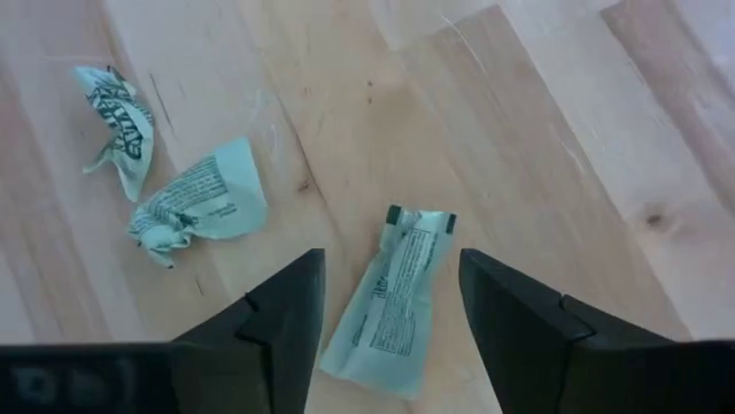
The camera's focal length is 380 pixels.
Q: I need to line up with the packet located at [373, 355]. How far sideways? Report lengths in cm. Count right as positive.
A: -0.8
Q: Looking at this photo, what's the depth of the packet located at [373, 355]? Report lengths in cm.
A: 11.9
